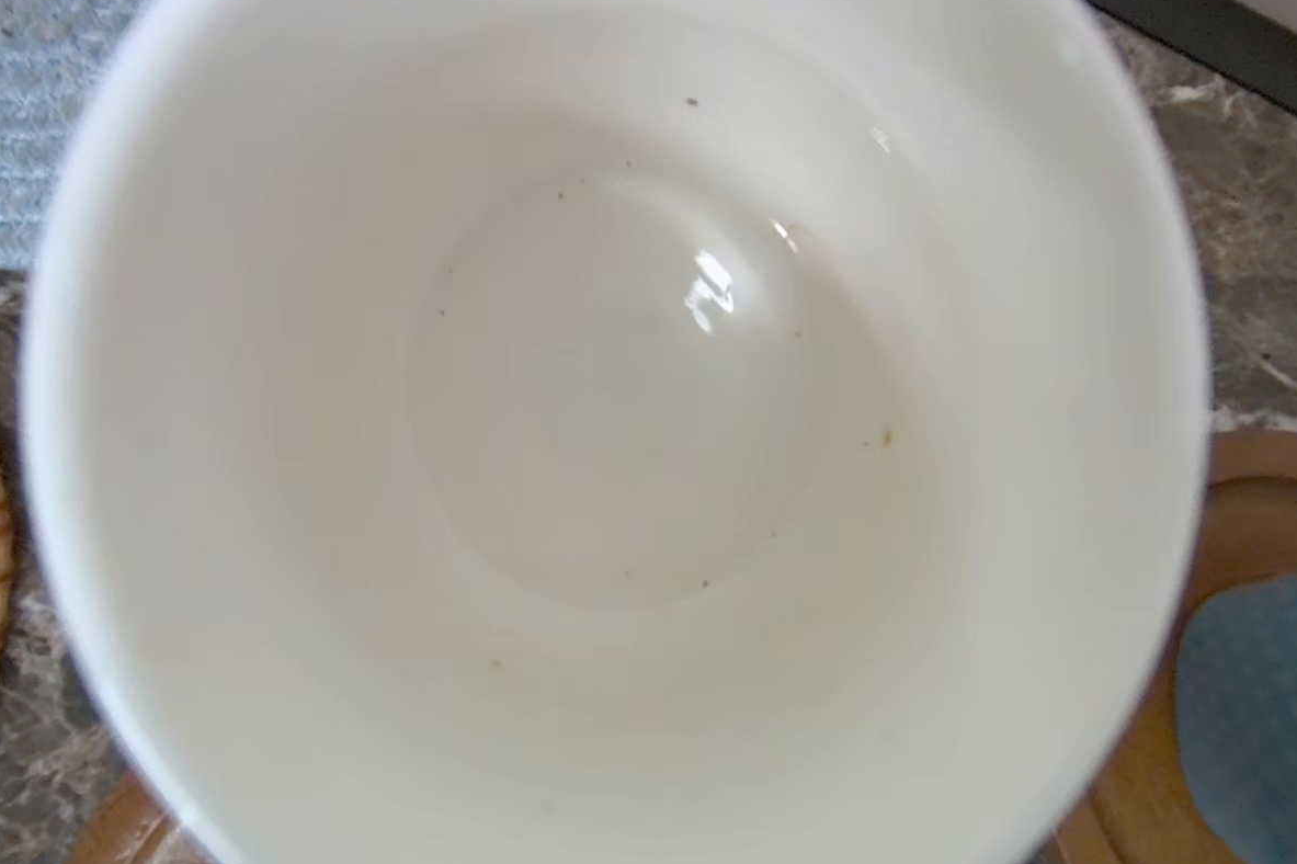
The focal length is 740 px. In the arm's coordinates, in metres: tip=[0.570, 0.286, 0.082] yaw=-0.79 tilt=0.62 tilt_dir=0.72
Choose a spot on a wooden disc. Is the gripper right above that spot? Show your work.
Wooden disc: pixel (1263, 545)
Spot straight below the gripper: (655, 820)
Error right in the picture ~ 0.132 m
Error up in the picture ~ 0.030 m
Picture right, in the arm's axes = (cos(yaw), sin(yaw)) = (cos(-0.79), sin(-0.79)) = (0.704, -0.710)
Picture up, in the arm's axes = (-sin(yaw), cos(yaw)) = (0.710, 0.704)
Move = error right * picture right + error up * picture up = 0.132 * (0.704, -0.710) + 0.030 * (0.710, 0.704) = (0.114, -0.073) m
Goal = tip + move = (0.570, 0.286) + (0.114, -0.073) = (0.684, 0.213) m
Distance to move = sqrt(0.114**2 + (-0.073)**2) = 0.135 m
Lined up (within 0.02 m)? 0.135 >= 0.02, so no
